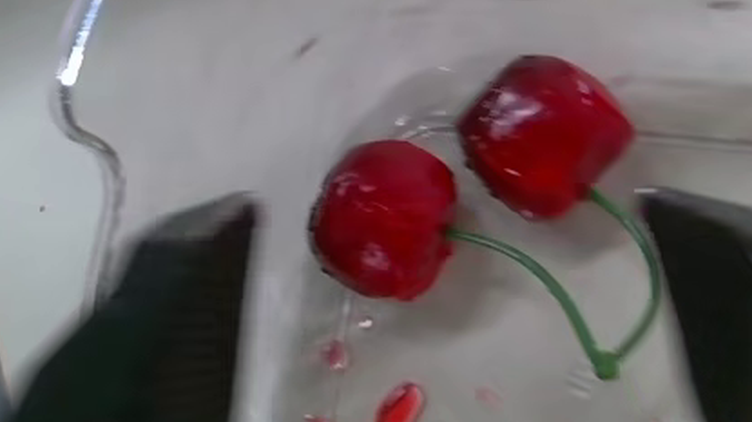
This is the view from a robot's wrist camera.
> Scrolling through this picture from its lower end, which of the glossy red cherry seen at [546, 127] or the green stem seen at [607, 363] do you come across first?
the green stem
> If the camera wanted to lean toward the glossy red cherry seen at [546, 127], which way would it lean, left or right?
right
